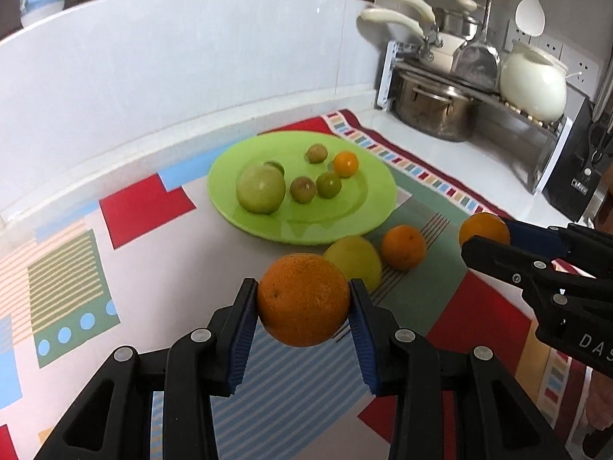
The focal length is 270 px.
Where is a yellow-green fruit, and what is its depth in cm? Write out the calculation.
Location: (356, 259)
Endpoints: (337, 240), (380, 282)
Size in the image = √((380 - 337)² + (282 - 240)²) = 60 px
Real size ≈ 4.7 cm
Distance = focal length · real size / size in the image = 270 · 4.7 / 60 = 21.1 cm
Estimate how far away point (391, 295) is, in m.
0.219
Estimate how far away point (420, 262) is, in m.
0.229
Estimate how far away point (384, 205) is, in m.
0.281
